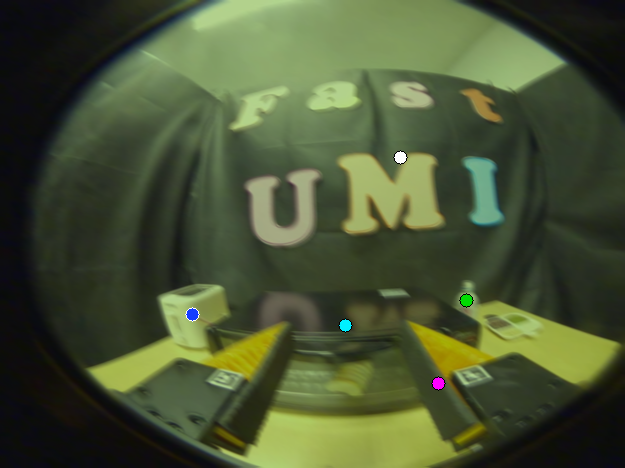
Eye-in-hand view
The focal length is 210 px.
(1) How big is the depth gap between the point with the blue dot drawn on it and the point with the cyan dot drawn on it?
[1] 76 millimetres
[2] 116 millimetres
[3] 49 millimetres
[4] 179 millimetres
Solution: 4
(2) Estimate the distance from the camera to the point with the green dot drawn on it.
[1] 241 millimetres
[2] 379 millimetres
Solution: 2
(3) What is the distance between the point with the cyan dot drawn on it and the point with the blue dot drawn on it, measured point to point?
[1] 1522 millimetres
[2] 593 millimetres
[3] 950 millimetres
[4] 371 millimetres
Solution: 4
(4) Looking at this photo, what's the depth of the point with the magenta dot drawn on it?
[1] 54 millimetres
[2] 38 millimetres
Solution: 1
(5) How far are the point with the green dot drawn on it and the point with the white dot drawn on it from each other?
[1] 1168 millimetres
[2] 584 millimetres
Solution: 2
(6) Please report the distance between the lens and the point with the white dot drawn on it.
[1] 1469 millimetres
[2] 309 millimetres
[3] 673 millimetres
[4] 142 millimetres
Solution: 3
